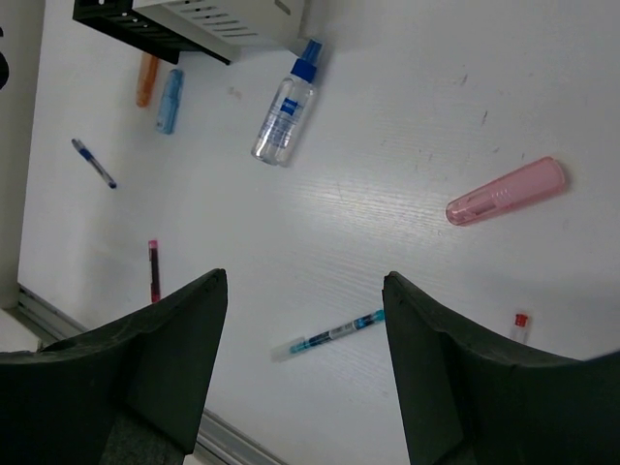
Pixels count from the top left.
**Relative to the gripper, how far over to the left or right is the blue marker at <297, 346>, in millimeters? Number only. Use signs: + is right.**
-16

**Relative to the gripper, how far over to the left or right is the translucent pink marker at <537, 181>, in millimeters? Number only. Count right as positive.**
162

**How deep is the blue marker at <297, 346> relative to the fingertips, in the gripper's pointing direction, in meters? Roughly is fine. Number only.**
0.08

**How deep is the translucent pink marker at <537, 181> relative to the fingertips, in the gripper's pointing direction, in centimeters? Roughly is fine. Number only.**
12

